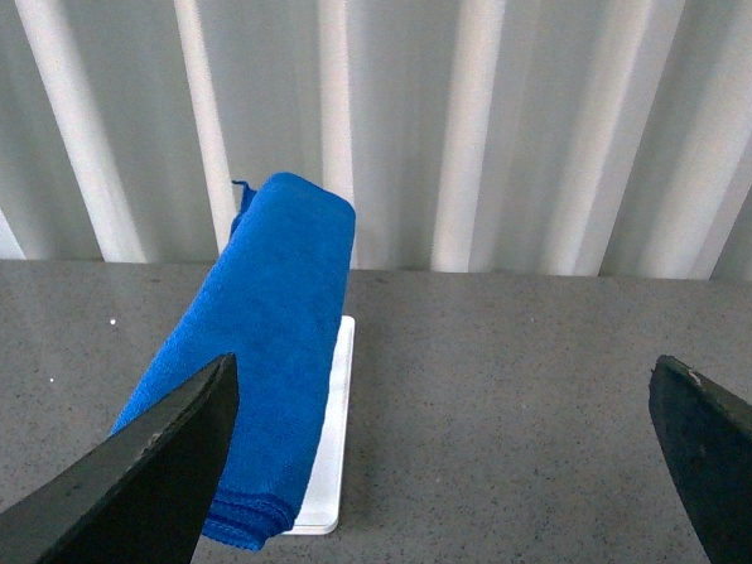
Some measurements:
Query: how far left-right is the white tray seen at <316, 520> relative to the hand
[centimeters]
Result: Roughly 6.6 centimeters left for the white tray seen at <316, 520>.
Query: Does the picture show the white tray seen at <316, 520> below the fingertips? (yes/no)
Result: Yes.
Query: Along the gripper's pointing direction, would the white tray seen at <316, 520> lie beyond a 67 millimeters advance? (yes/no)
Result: yes
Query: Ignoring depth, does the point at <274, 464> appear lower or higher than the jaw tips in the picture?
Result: The point at <274, 464> is lower in the picture.
